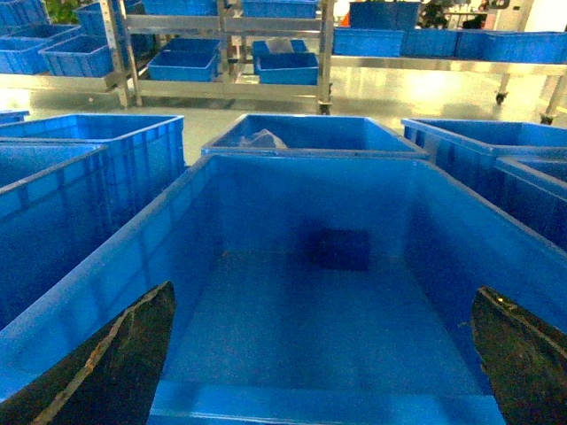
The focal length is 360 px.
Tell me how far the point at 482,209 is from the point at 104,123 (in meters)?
0.966

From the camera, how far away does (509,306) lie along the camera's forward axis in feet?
0.285

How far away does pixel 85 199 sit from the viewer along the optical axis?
495mm

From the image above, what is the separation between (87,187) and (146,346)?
486 millimetres

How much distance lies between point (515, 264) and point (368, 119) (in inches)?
27.55

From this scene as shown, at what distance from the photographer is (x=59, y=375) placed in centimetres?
6.5

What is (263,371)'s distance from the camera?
1.155ft

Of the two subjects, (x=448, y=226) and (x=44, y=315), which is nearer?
(x=44, y=315)

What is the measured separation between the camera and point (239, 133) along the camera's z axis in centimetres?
78.9

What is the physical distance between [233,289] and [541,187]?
1.299ft

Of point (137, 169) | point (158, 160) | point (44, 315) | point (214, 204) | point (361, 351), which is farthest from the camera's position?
point (158, 160)

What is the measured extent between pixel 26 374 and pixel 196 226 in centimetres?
27.4

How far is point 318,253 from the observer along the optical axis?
0.517 m

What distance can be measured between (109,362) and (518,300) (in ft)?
0.989

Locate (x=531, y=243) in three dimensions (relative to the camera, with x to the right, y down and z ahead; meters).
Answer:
(0.182, 0.017, 0.268)

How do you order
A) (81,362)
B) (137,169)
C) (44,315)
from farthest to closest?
(137,169) > (44,315) > (81,362)

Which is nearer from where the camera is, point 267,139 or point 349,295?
point 349,295

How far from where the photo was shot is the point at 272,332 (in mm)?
400

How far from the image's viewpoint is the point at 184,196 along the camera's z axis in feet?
1.233

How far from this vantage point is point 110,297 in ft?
0.746

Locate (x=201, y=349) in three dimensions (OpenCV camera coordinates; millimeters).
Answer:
(-92, 134, 371)

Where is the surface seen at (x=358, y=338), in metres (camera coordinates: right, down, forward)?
(0.075, 0.130, 0.392)

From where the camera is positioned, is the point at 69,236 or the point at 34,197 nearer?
the point at 34,197
